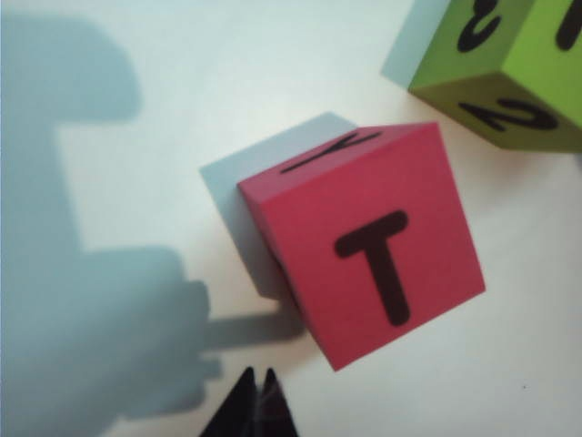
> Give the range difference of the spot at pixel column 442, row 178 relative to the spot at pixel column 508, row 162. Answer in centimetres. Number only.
-6.3
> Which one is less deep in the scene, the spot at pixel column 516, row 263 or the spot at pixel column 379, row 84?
spot at pixel column 379, row 84
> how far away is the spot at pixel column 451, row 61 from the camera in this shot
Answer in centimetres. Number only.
13.1
